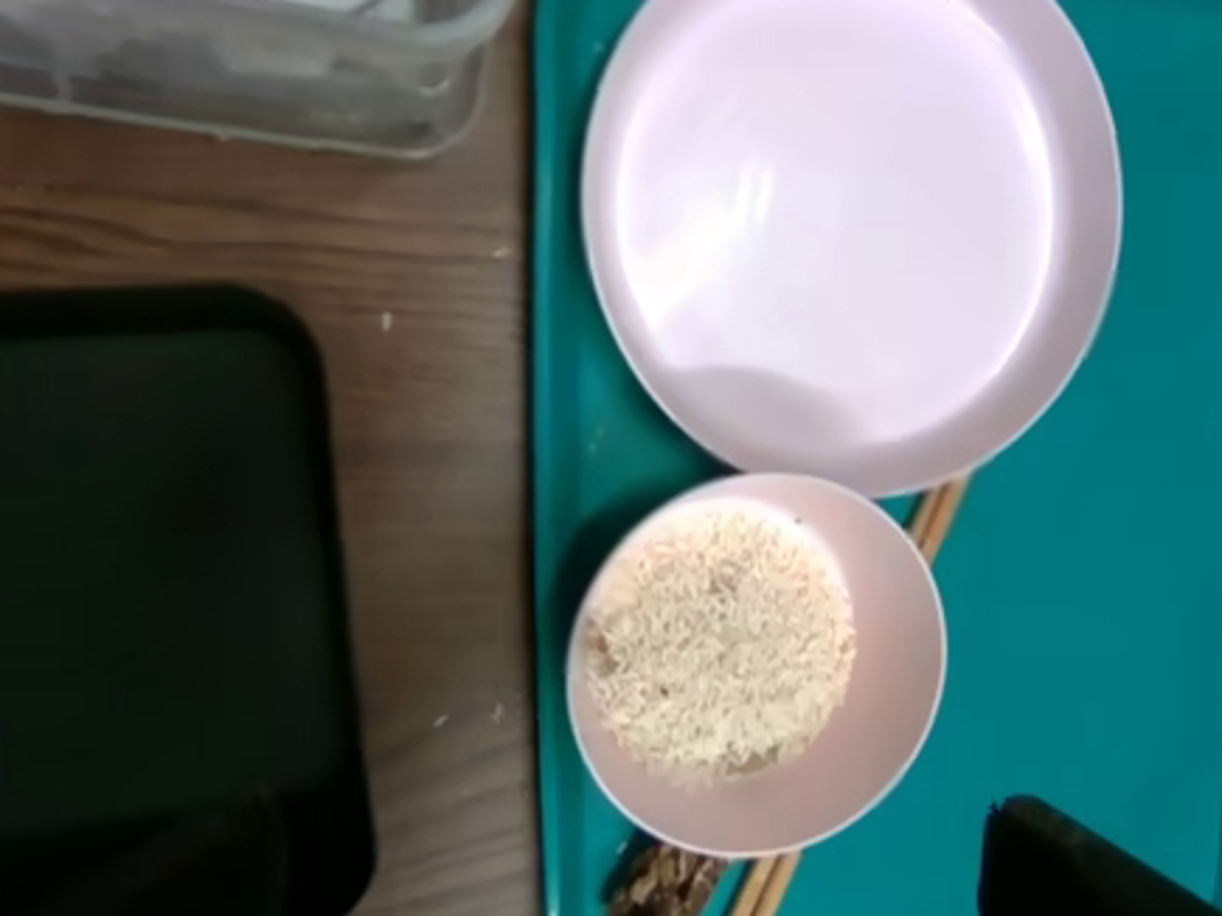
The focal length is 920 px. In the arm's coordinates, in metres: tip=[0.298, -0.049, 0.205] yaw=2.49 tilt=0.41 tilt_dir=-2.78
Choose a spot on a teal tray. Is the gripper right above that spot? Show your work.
Teal tray: at (1119, 574)
Spot straight below the gripper: (487, 538)
Error right in the image ≈ 0.244 m
Error up in the image ≈ -0.018 m
Image right, in the arm's axes = (cos(yaw), sin(yaw)) = (cos(2.49), sin(2.49)) = (-0.795, 0.606)
Image up, in the arm's axes = (-sin(yaw), cos(yaw)) = (-0.606, -0.795)
Move = error right × image right + error up × image up = 0.244 × (-0.795, 0.606) + (-0.018) × (-0.606, -0.795) = (-0.183, 0.162) m
New position = tip + move = (0.298, -0.049) + (-0.183, 0.162) = (0.115, 0.113) m
Distance to move = √((-0.183)² + 0.162²) = 0.244 m
Lined up (within 0.02 m)? 0.244 ≥ 0.02, so no
